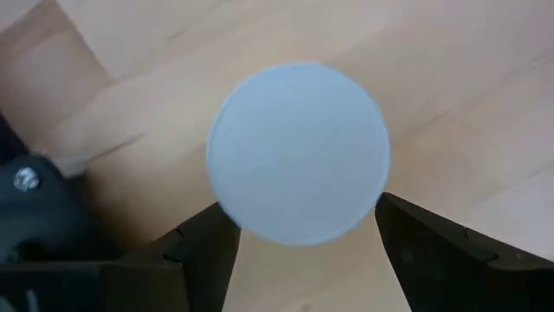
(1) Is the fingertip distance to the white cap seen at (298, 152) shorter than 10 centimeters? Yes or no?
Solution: yes
